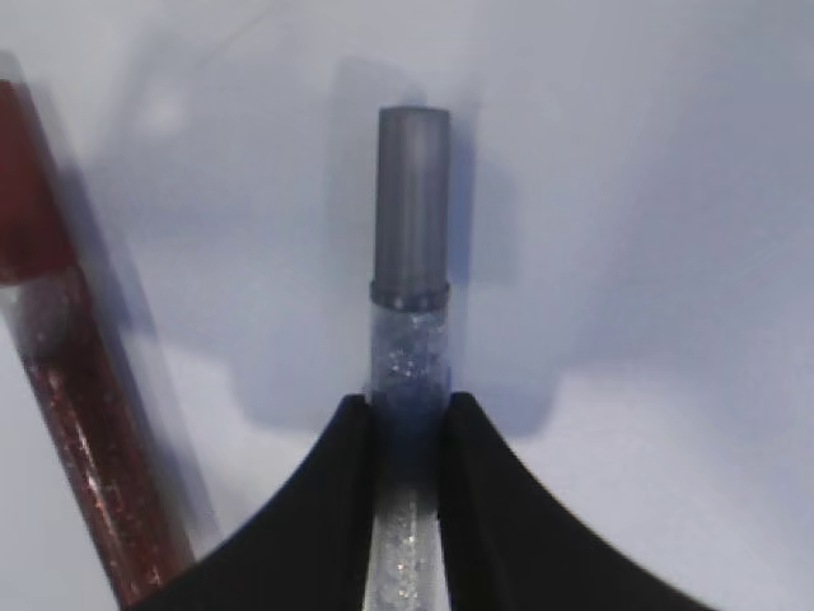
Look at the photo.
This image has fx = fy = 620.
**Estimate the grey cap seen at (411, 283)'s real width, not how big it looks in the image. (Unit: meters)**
0.012

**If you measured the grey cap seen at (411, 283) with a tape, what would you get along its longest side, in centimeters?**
3.3

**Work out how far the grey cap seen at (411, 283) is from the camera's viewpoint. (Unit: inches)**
4.2

